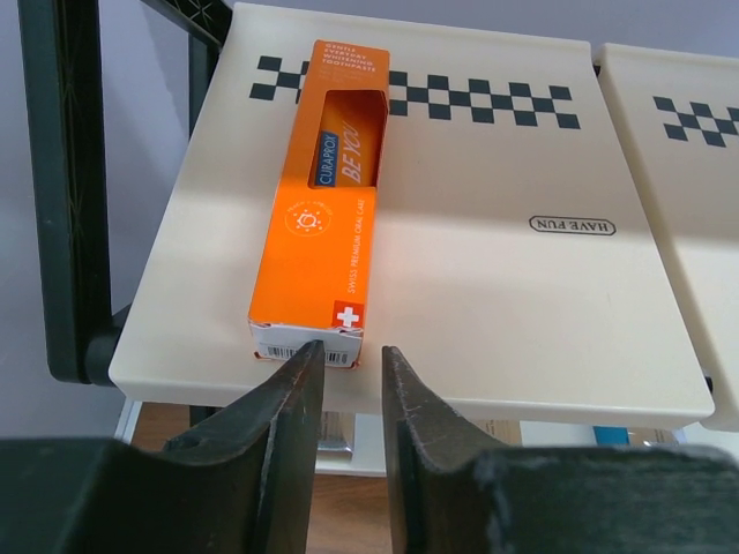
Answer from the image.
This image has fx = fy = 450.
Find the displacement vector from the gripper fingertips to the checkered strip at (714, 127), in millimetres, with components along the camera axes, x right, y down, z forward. [208, -115, 116]
